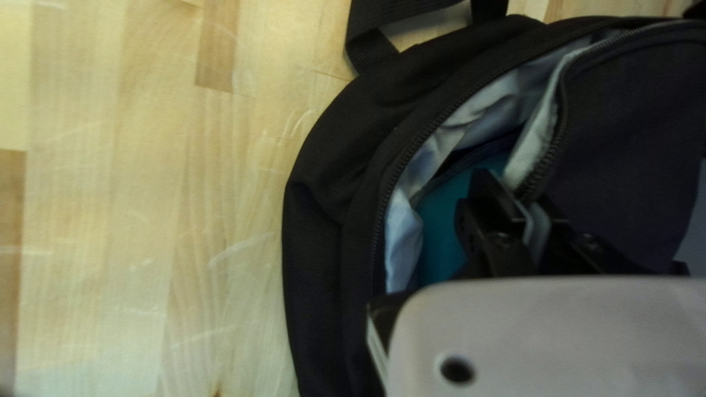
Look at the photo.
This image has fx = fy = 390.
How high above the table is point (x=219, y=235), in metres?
Its height is 0.000 m.
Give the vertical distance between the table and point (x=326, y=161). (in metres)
It's 0.024 m up.
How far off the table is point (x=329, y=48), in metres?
Its height is 0.000 m.
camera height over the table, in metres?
It's 0.184 m up.
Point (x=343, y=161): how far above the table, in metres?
Its height is 0.028 m.
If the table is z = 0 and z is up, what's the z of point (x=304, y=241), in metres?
Its height is 0.018 m.
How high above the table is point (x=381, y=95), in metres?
Its height is 0.023 m.
